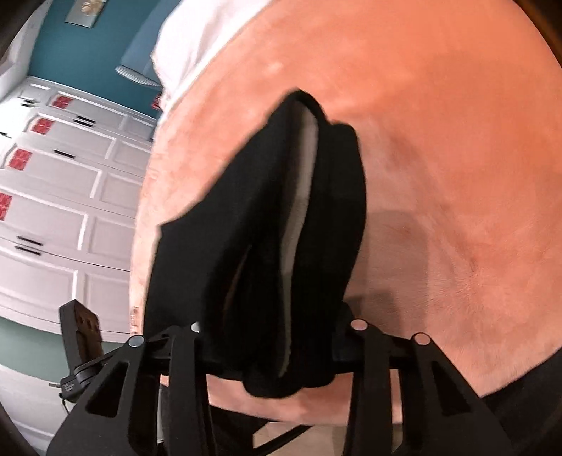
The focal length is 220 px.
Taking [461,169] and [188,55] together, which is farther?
[188,55]

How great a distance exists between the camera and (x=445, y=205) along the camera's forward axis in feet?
0.350

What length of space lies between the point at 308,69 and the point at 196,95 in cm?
58.5

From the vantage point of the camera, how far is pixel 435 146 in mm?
116

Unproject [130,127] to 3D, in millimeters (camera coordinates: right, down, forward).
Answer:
(-1506, -1009, 1612)

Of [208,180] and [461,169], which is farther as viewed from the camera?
[208,180]

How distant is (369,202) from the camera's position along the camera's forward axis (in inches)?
5.74

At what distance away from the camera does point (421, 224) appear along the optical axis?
117 millimetres

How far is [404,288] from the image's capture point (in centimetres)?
11.5

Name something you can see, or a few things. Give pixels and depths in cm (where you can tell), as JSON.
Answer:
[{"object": "pants", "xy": [266, 218]}, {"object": "blanket", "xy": [440, 140], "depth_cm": 11.4}, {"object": "teal wall", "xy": [85, 51]}]

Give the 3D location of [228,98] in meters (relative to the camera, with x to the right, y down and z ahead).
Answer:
(-0.113, -0.281, 0.403)

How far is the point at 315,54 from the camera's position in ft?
0.794

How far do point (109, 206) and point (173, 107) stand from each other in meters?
0.891

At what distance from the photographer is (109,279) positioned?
1033mm

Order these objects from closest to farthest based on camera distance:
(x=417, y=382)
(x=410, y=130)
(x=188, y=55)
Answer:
(x=417, y=382), (x=410, y=130), (x=188, y=55)

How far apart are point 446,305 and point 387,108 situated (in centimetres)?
15.7

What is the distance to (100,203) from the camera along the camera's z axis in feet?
3.848

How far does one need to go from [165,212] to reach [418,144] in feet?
1.759
